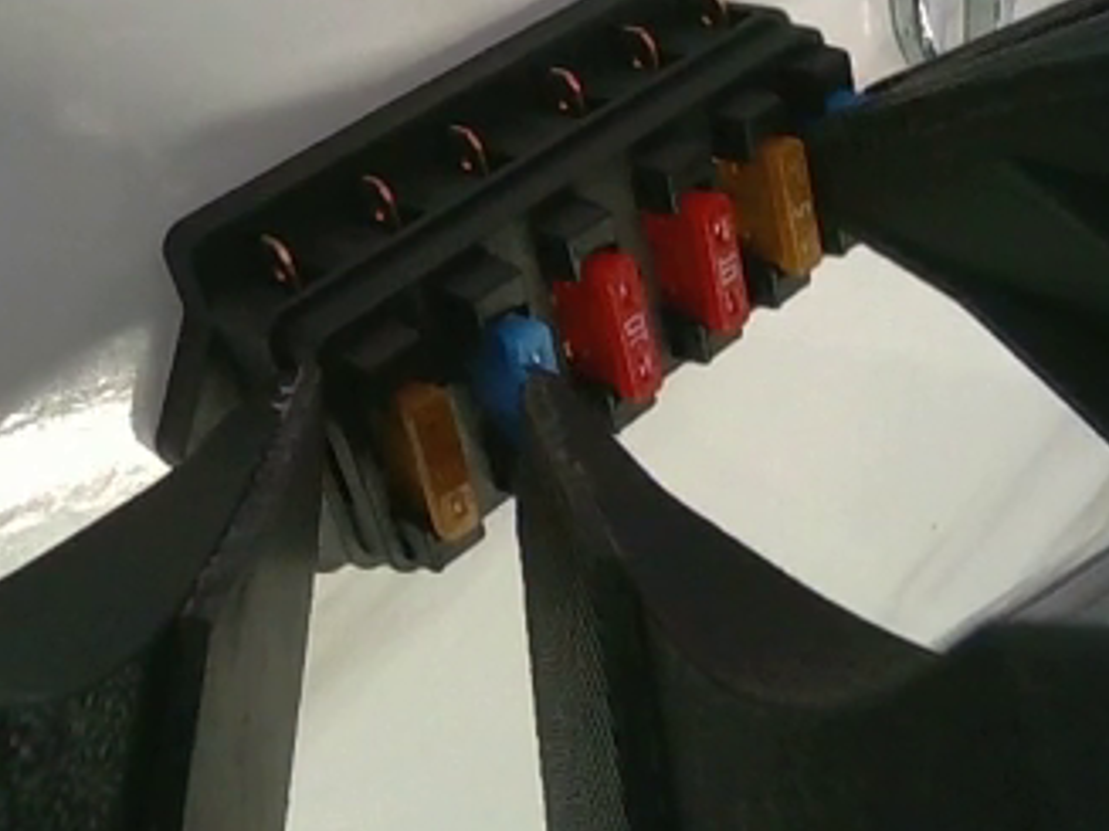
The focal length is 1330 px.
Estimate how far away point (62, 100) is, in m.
0.151
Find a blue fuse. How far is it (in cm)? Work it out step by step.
Pixel: (520, 347)
Opposite edges: (485, 413), (538, 322)
Apparent span = √((538 − 485)² + (413 − 322)²) = 105 px
True span ≈ 1.2 cm
Distance = focal length × true span / apparent span = 1330 × 1.2 / 105 = 15.2 cm
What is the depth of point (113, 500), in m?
0.166
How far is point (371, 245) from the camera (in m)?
0.159
